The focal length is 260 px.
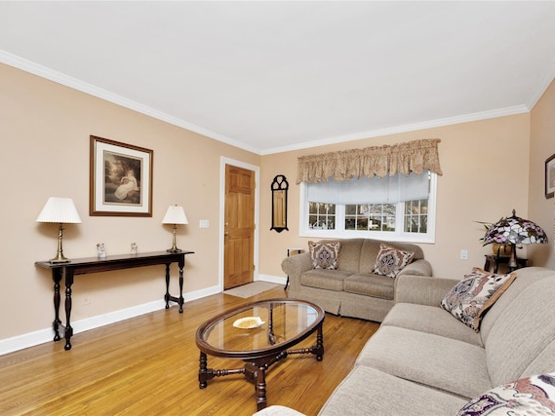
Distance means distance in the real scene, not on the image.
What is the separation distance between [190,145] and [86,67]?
5.13ft

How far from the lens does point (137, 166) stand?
10.5 ft

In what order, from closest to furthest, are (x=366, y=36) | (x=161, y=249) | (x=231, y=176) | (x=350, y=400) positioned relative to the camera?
1. (x=350, y=400)
2. (x=366, y=36)
3. (x=161, y=249)
4. (x=231, y=176)

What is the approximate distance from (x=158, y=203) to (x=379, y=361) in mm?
3067

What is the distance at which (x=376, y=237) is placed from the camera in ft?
13.5

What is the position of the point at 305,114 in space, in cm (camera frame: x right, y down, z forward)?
(37, -122, 343)

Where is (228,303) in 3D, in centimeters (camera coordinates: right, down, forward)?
(-68, 134, 368)

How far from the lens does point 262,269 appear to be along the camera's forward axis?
5070 mm

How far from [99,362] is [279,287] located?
9.23 feet

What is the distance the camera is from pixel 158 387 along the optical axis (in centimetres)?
184

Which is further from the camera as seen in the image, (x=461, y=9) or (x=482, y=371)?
(x=461, y=9)

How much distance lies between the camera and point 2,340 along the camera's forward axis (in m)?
2.23

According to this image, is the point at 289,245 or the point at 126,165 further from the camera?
the point at 289,245

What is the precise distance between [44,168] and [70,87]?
2.82 feet

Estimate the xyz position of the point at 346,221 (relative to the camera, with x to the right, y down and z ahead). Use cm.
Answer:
(117, 23, 446)

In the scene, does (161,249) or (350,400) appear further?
(161,249)

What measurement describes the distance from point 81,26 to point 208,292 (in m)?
3.39

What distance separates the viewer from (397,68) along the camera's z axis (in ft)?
7.76

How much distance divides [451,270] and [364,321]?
143 cm

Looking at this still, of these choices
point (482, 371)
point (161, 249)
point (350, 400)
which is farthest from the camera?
point (161, 249)

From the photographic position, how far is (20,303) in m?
2.33

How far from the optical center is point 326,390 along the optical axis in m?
1.82

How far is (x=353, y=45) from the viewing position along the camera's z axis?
2052mm
